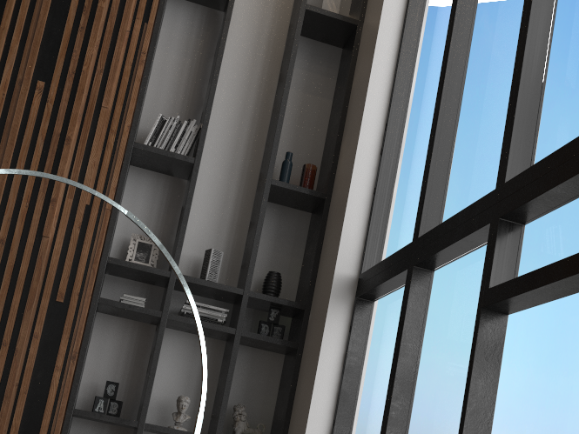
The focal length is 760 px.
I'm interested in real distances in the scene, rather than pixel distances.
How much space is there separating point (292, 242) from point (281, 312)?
0.57m

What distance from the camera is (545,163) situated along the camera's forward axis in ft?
10.1

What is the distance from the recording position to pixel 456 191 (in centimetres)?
411

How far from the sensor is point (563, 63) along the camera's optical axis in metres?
3.42

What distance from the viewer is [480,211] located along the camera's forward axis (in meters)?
3.51

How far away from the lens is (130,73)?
5260 mm

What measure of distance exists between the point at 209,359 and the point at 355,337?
1.14 metres

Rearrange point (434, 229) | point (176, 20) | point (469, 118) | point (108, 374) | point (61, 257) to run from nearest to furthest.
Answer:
1. point (434, 229)
2. point (469, 118)
3. point (61, 257)
4. point (108, 374)
5. point (176, 20)

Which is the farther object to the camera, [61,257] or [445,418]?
[61,257]

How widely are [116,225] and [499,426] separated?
2011 centimetres

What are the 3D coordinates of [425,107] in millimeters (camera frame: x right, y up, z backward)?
(830, 653, -4975)

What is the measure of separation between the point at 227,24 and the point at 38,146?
64.8 inches

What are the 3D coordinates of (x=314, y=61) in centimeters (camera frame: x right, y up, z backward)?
(18, 116, -621)

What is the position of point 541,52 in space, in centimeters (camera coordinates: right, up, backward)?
(109, 69, -359)

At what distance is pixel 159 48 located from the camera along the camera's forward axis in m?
5.90

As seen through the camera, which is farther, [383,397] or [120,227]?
[120,227]

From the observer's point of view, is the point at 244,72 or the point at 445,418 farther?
the point at 244,72

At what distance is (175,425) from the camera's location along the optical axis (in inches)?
194

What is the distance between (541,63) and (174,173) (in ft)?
9.15

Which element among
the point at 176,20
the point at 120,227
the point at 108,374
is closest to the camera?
the point at 108,374

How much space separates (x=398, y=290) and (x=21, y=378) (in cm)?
234

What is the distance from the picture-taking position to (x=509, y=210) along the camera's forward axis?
3237 mm

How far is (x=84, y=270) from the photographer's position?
15.7 ft
